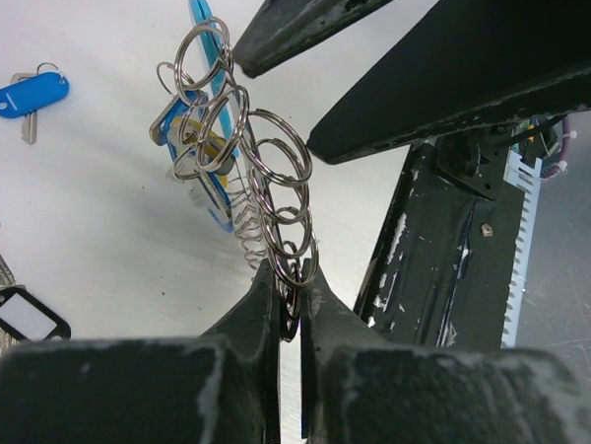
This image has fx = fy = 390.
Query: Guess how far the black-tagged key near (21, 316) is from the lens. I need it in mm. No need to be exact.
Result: 218
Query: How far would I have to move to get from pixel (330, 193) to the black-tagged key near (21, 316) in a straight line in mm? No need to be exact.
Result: 217
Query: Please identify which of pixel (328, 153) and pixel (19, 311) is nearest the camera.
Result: pixel (328, 153)
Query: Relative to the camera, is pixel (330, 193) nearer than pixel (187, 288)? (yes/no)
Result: No.
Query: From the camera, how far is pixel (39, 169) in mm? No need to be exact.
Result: 246
